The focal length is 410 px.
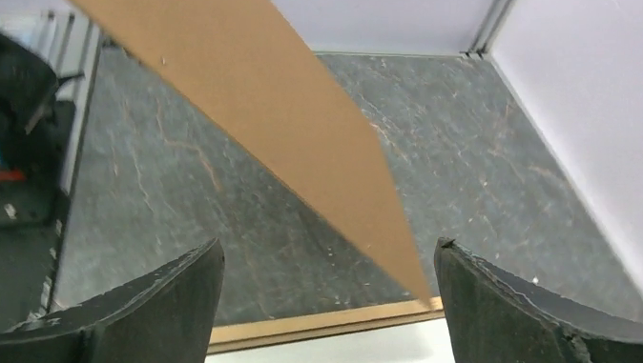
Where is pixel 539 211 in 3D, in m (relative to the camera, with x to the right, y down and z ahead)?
(0.318, 0.045, 0.588)

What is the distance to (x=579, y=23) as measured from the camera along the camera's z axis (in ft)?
2.131

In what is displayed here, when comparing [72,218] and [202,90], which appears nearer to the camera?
[202,90]

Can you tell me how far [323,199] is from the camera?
298 mm

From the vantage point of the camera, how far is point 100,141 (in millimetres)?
543

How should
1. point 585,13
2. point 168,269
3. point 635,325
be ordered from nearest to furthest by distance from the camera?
point 635,325, point 168,269, point 585,13

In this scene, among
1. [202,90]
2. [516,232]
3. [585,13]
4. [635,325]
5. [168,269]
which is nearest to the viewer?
[635,325]

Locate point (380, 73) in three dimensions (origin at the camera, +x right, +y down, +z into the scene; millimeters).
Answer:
(104, -189, 733)

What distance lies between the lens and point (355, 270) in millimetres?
483

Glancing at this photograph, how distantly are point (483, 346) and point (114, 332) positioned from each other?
3.26 inches

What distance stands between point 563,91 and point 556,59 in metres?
0.060

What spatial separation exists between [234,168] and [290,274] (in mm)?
169

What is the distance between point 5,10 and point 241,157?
1.538ft

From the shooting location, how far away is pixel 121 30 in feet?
0.644

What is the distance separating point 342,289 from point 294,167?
231 millimetres

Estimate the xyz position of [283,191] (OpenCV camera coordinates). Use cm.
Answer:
(-4.9, 1.3, 54.0)

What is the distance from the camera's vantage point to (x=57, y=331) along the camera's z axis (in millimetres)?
68

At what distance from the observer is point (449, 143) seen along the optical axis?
64.9 centimetres

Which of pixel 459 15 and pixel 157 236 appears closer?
pixel 157 236

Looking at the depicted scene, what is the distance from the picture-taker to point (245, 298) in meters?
0.441

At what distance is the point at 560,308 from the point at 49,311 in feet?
1.515

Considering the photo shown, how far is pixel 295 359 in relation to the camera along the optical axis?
409 millimetres

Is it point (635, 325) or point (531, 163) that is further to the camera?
point (531, 163)
